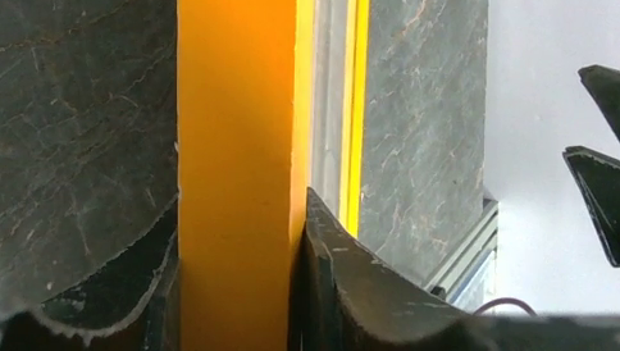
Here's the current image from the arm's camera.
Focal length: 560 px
[request] What's the distance between the surface at (153, 237) and the surface at (392, 87)?
[reply] About 40.9 cm
[request] What's the distance between the surface at (85, 322) and the surface at (251, 33)?
[reply] About 4.5 cm
[request] What's the distance between the surface at (588, 53) and the surface at (222, 179)?
[reply] About 68.7 cm
[request] Compare the depth of the surface at (588, 53) and the surface at (144, 341). Which is farther?
[reply] The surface at (588, 53)
[request] For the surface at (392, 87) and the surface at (251, 33), whose distance to the camera is larger?
[reply] The surface at (392, 87)
[request] Could you check which is nearer to the camera, the surface at (85, 322) or the surface at (222, 179)?
[reply] The surface at (85, 322)
[request] depth of the surface at (153, 237)
[reply] About 10.5 cm
